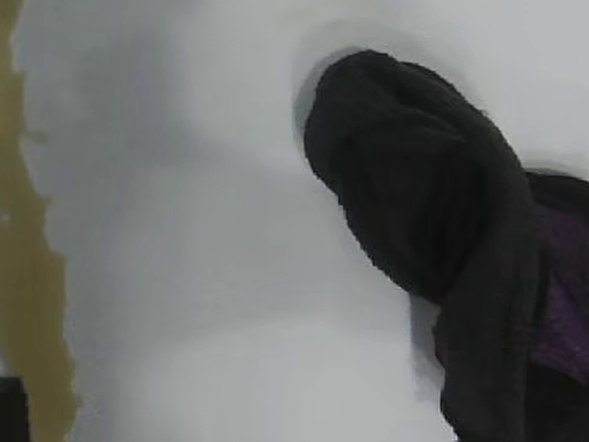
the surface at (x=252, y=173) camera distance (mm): 249
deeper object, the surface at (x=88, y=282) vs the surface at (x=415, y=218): surface at (x=88, y=282)
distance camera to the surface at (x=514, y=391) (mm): 200
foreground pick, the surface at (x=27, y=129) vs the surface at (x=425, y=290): surface at (x=425, y=290)
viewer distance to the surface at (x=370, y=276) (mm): 240
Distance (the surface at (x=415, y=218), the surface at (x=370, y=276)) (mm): 36
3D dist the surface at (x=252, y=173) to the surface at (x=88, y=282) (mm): 65
